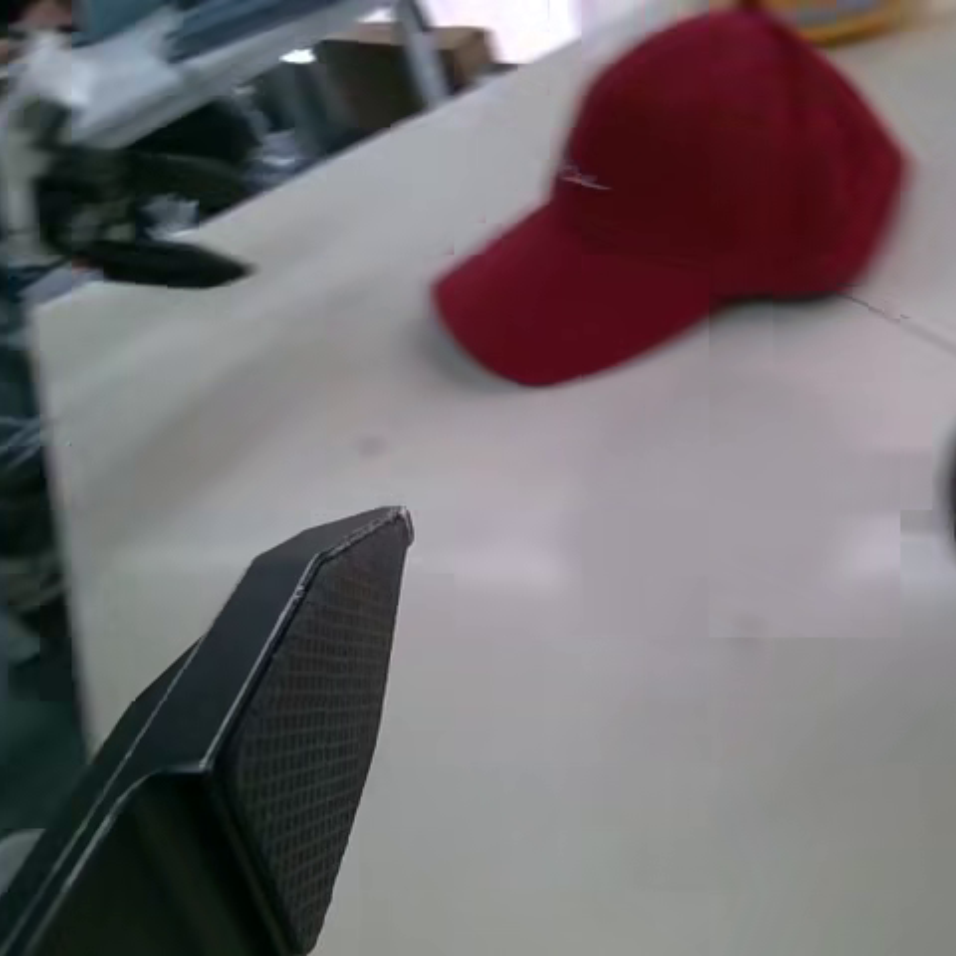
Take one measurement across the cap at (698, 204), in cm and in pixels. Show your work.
Real size ≈ 22.5 cm
Opposite edges: (522, 382), (833, 70)
Size in pixels = √((833 − 522)² + (382 − 70)²) = 441 px
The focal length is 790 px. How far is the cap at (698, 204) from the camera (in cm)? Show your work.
Distance from the camera = focal length × real size ÷ size in pixels = 790 × 22.5 ÷ 441 = 40.3 cm
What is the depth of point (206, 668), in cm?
6.3
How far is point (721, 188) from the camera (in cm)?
38.6
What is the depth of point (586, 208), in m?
0.409
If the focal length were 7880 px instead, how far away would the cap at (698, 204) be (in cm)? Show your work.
Distance from the camera = focal length × real size ÷ size in pixels = 7880 × 22.5 ÷ 441 = 402.0 cm
